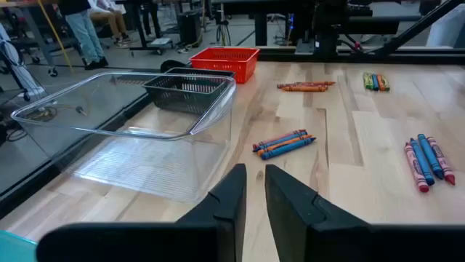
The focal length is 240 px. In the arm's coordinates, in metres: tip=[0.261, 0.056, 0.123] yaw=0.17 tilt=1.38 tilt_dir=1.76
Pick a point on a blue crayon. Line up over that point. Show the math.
Blue crayon: pixel (426, 148)
Spot straight below the gripper: below the image
Offset right in the image: about 0.238 m
Offset up in the image: about 0.172 m
Image right, in the arm's axes = (cos(yaw), sin(yaw)) = (cos(0.17), sin(0.17)) = (0.986, 0.169)
Image up, in the arm's axes = (-sin(yaw), cos(yaw)) = (-0.169, 0.986)
Move = offset right * image right + offset up * image up = 0.238 * (0.986, 0.169) + 0.172 * (-0.169, 0.986) = (0.206, 0.210) m
Goal = tip + move = (0.261, 0.056) + (0.206, 0.210) = (0.467, 0.266) m
Length of the move = sqrt(0.206^2 + 0.210^2) = 0.294 m
Already lined up (within 0.02 m)? 0.294 >= 0.02, so no
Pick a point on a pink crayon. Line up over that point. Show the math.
Pink crayon: pixel (418, 177)
Spot straight below the gripper: below the image
Offset right in the image: about 0.195 m
Offset up in the image: about 0.122 m
Image right, in the arm's axes = (cos(yaw), sin(yaw)) = (cos(0.17), sin(0.17)) = (0.986, 0.169)
Image up, in the arm's axes = (-sin(yaw), cos(yaw)) = (-0.169, 0.986)
Move = offset right * image right + offset up * image up = 0.195 * (0.986, 0.169) + 0.122 * (-0.169, 0.986) = (0.172, 0.153) m
Goal = tip + move = (0.261, 0.056) + (0.172, 0.153) = (0.433, 0.209) m
Length of the move = sqrt(0.172^2 + 0.153^2) = 0.230 m
Already lined up (within 0.02 m)? 0.230 >= 0.02, so no
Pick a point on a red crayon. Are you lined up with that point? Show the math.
Red crayon: pixel (264, 142)
Spot straight below the gripper: below the image
Offset right in the image: about 0.024 m
Offset up in the image: about 0.210 m
Image right, in the arm's axes = (cos(yaw), sin(yaw)) = (cos(0.17), sin(0.17)) = (0.986, 0.169)
Image up, in the arm's axes = (-sin(yaw), cos(yaw)) = (-0.169, 0.986)
Move = offset right * image right + offset up * image up = 0.024 * (0.986, 0.169) + 0.210 * (-0.169, 0.986) = (-0.012, 0.211) m
Goal = tip + move = (0.261, 0.056) + (-0.012, 0.211) = (0.249, 0.267) m
Length of the move = sqrt((-0.012)^2 + 0.211^2) = 0.211 m
Lined up (within 0.02 m)? 0.211 >= 0.02, so no
